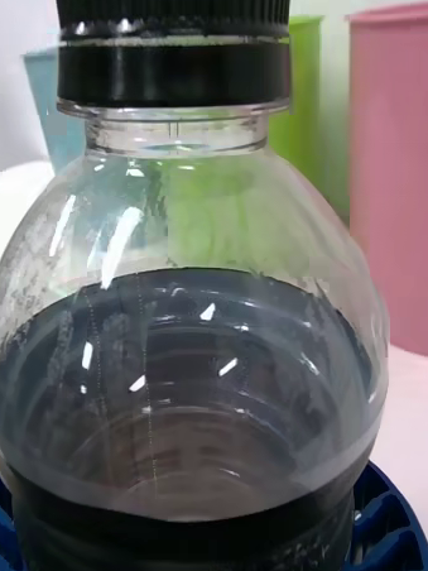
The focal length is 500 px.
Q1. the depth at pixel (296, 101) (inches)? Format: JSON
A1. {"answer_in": 16.1}

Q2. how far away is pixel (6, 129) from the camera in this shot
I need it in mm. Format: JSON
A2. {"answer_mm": 1044}

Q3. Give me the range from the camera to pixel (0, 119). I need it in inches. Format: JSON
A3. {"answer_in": 41.2}

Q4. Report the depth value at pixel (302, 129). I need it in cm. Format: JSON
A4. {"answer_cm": 42.8}

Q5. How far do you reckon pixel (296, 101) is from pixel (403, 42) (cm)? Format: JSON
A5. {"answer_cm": 13.9}

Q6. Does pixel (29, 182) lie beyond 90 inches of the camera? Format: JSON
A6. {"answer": false}

